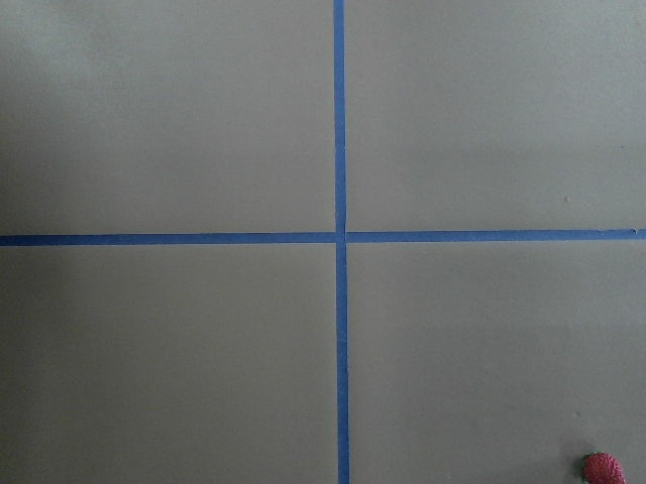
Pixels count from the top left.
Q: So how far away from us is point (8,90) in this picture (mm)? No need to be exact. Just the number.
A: 449
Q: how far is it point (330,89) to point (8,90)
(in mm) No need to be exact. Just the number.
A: 310
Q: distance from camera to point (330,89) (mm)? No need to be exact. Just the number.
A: 442
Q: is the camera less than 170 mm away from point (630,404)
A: No.
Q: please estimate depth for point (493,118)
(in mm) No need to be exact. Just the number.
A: 436
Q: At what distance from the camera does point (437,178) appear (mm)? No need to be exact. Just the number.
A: 433
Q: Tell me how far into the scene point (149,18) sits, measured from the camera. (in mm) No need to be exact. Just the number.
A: 452
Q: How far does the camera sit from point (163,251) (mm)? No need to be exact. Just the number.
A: 433
